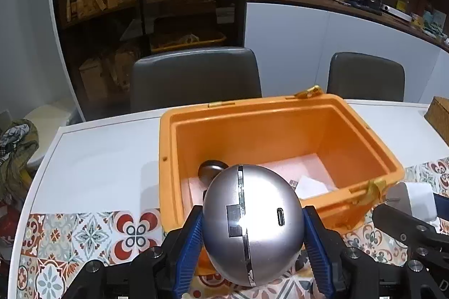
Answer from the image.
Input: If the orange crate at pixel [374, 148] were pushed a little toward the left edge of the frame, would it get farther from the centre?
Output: no
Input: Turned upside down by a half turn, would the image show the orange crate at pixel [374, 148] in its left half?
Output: yes
